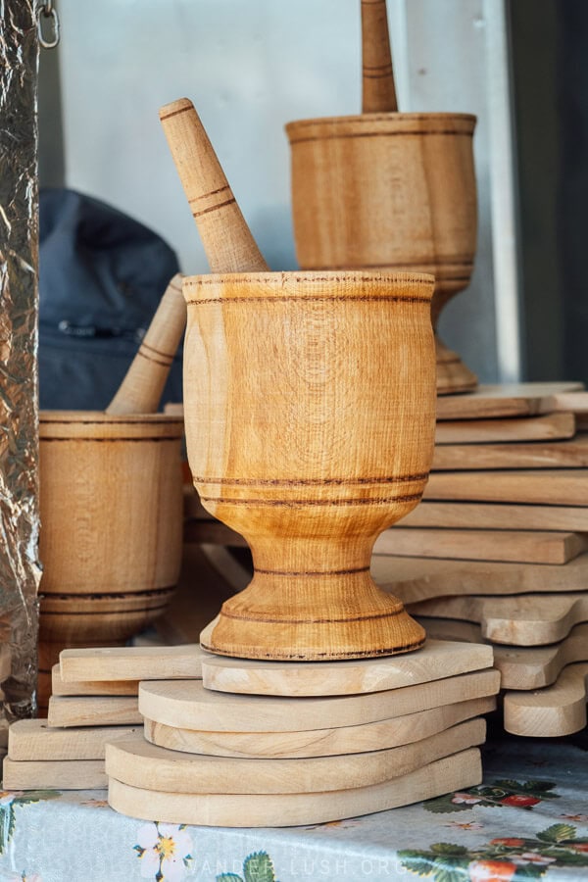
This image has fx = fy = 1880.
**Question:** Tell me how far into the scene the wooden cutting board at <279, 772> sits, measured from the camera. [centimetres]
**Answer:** I'd estimate 84.4cm.

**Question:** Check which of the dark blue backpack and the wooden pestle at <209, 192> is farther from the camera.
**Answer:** The dark blue backpack is further.

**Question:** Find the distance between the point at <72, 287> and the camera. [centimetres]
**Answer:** 151.0cm.

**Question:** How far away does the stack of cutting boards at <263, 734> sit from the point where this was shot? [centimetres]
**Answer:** Maybe 84.9cm.

